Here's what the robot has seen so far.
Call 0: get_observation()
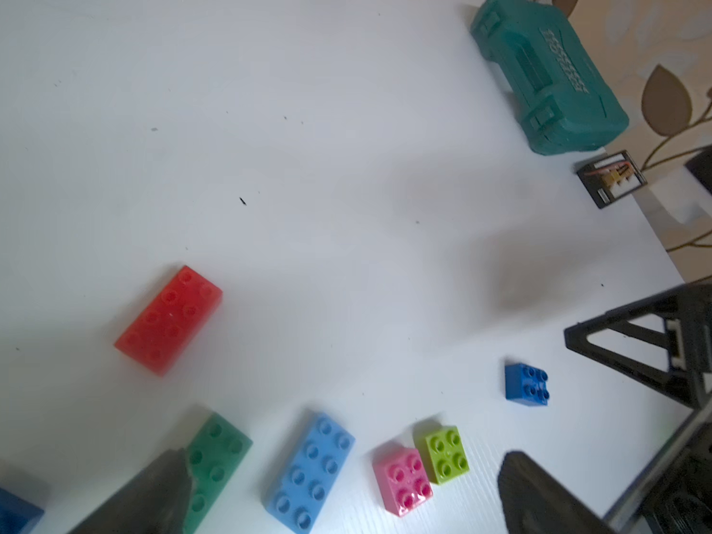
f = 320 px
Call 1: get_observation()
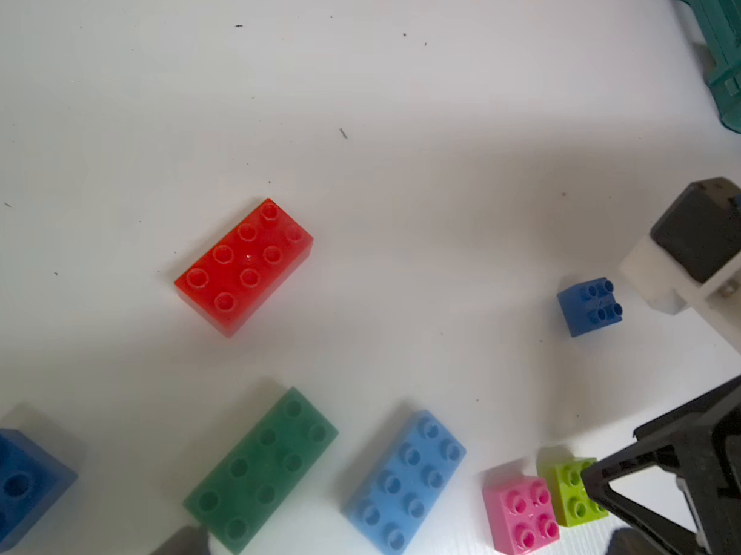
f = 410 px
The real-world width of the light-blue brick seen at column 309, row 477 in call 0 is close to 32 mm.
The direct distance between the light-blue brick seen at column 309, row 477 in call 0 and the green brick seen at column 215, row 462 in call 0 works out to 59 mm.
